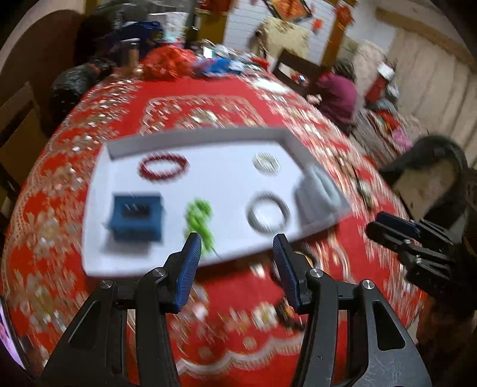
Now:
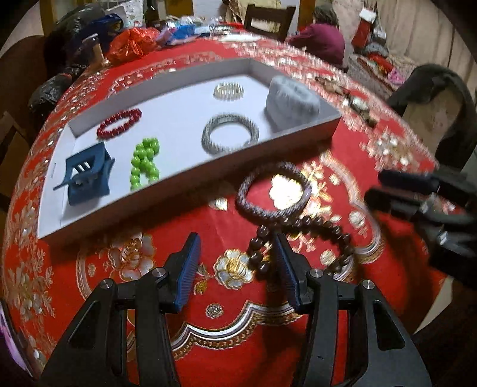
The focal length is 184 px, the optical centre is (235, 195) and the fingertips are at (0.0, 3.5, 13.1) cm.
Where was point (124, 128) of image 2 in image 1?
[172, 176]
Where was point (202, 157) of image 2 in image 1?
[248, 231]
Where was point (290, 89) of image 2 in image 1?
[321, 185]
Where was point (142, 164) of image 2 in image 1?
[202, 230]
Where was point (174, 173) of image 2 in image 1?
[231, 249]
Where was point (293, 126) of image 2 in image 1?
[317, 219]
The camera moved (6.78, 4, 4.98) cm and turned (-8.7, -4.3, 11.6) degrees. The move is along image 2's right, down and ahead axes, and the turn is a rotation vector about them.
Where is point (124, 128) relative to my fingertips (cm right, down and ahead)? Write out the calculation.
Same point in image 1: (172, 176)
Lens distortion: too large to triangulate
Estimated depth ~ 19.8 cm
Right of the camera ~ -14.6 cm
Down from the camera ~ -8.8 cm
From the fingertips = (right, down, depth) - fingertips = (-14.6, -8.8, 19.8) - (0.0, 3.5, 13.1) = (-14.6, -12.3, 6.7) cm
Between the fingers? no
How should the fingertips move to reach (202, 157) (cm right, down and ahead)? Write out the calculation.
Same point in image 1: (248, 231)
Lens distortion: small
Corrected for the turn = (248, 231) rotated by (8.7, 4.3, -11.6) degrees = (266, 198)
Shift in x = 266 - 202 = 64 px
Pixels from centre = 266 - 235 = 31 px
Depth = (focal length * move right - pixels from centre * move ahead) / shift = (184 * 6.78 - 31 * 4.98) / 64 = (1247.52 - 154.38) / 64 = 1093.14 / 64 = 17.1 cm
Right of the camera ~ -3.2 cm
Down from the camera ~ -3.7 cm
From the fingertips = (right, down, depth) - fingertips = (-3.2, -3.7, 17.1) - (0.0, 3.5, 13.1) = (-3.2, -7.2, 4.0) cm
Between the fingers? no
